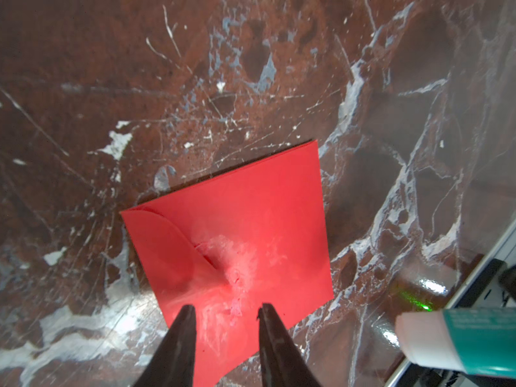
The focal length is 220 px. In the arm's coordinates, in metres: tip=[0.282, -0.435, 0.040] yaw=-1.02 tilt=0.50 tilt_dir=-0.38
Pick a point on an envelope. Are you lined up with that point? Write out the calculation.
Envelope: at (230, 239)
Going straight down, the gripper lands at: (212, 288)
Gap right in the picture: about 0.011 m
Gap up in the picture: about 0.023 m
Picture right, in the arm's axes = (cos(yaw), sin(yaw)) = (cos(-1.02), sin(-1.02)) = (0.523, -0.852)
Picture up, in the arm's axes = (-sin(yaw), cos(yaw)) = (0.852, 0.523)
Move = gap right * picture right + gap up * picture up = 0.011 * (0.523, -0.852) + 0.023 * (0.852, 0.523) = (0.025, 0.003) m
New position = tip + move = (0.282, -0.435) + (0.025, 0.003) = (0.307, -0.432) m
Distance to move = sqrt(0.025^2 + 0.003^2) = 0.025 m
Lined up (within 0.02 m)? 0.025 >= 0.02, so no
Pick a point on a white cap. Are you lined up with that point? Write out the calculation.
White cap: at (421, 329)
Going straight down, the gripper lands at: (212, 288)
Gap right in the picture: about 0.083 m
Gap up in the picture: about -0.010 m
Picture right, in the arm's axes = (cos(yaw), sin(yaw)) = (cos(-1.02), sin(-1.02)) = (0.523, -0.852)
Picture up, in the arm's axes = (-sin(yaw), cos(yaw)) = (0.852, 0.523)
Move = gap right * picture right + gap up * picture up = 0.083 * (0.523, -0.852) + (-0.010) * (0.852, 0.523) = (0.035, -0.076) m
New position = tip + move = (0.282, -0.435) + (0.035, -0.076) = (0.317, -0.511) m
Distance to move = sqrt(0.035^2 + (-0.076)^2) = 0.084 m
Lined up (within 0.02 m)? 0.084 >= 0.02, so no
